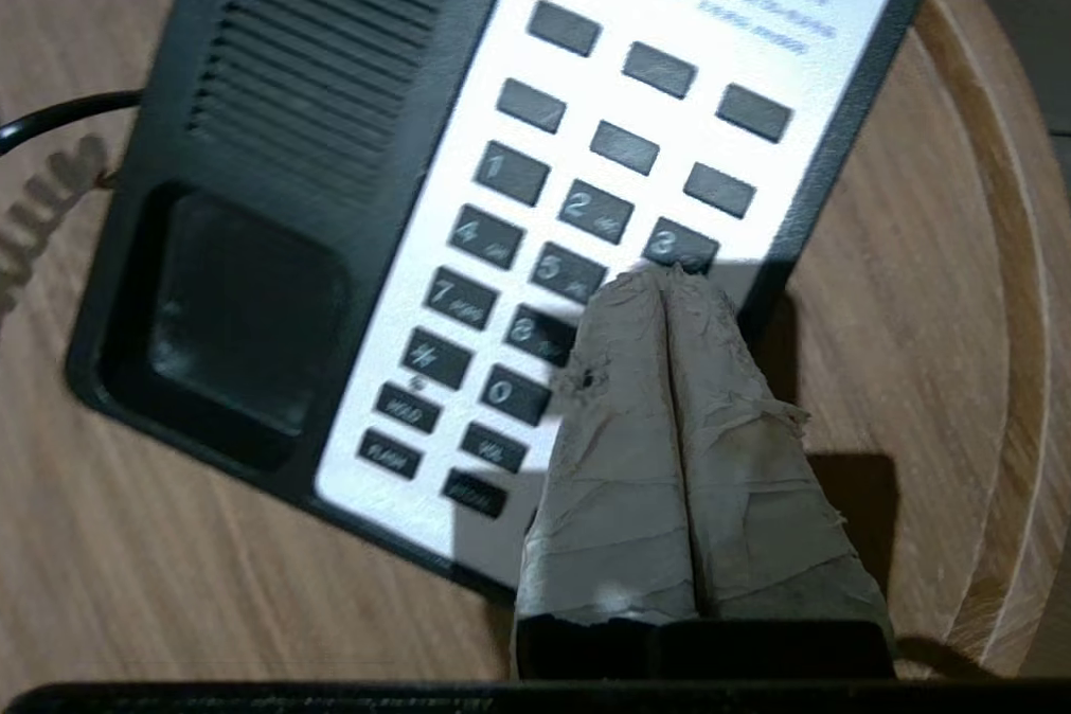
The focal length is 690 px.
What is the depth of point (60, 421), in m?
0.202
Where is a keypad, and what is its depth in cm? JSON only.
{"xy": [595, 209], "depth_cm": 14.8}
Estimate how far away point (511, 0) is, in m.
0.144
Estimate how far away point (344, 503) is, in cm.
16.5
